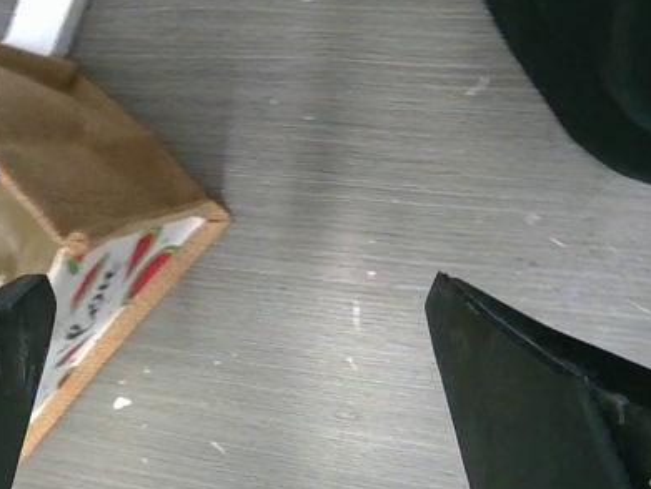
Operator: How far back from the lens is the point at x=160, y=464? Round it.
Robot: ~0.39 metres
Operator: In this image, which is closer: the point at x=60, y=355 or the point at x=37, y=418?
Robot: the point at x=60, y=355
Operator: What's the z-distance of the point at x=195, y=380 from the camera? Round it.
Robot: ~0.38 metres
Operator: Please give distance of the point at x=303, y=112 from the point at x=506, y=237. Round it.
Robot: ~0.12 metres
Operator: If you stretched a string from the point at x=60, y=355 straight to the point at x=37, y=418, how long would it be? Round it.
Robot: ~0.11 metres
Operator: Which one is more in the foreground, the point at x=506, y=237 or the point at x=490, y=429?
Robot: the point at x=490, y=429
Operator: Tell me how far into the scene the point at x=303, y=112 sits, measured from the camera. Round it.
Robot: ~0.36 metres
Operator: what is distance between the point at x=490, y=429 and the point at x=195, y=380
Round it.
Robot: ~0.29 metres
